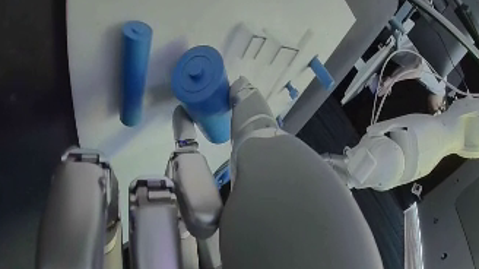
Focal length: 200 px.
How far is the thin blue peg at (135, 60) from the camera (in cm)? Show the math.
Real size ≈ 4.8 cm
Endpoints: (132, 125), (137, 21)
Size in pixels = sqrt((137 - 132)^2 + (125 - 21)^2) = 104 px
Depth = focal length * real size / size in pixels = 200 * 4.8 / 104 = 9.2 cm
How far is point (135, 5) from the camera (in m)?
0.075
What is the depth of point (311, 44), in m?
0.226
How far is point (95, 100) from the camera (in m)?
0.095
